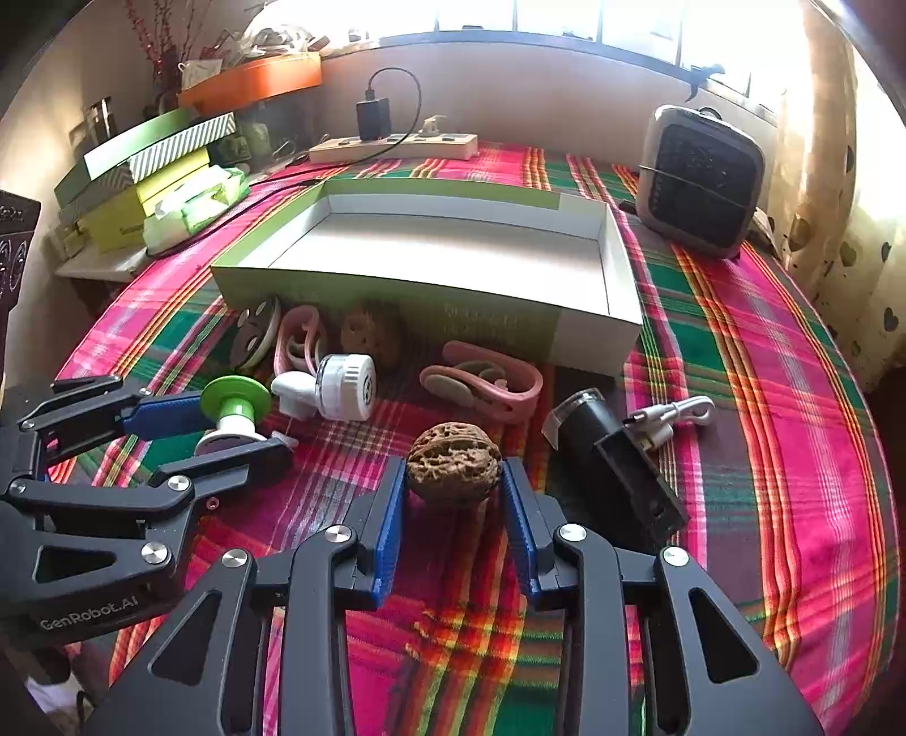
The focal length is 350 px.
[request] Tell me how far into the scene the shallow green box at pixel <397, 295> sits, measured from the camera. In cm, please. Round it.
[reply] 15 cm.
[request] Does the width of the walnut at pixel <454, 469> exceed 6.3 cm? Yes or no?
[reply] No.
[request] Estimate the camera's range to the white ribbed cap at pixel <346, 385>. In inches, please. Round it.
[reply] 5 in.
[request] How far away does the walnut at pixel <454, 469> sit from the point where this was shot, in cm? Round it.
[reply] 10 cm.
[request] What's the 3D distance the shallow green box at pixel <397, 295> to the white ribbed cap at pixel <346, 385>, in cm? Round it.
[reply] 5 cm.
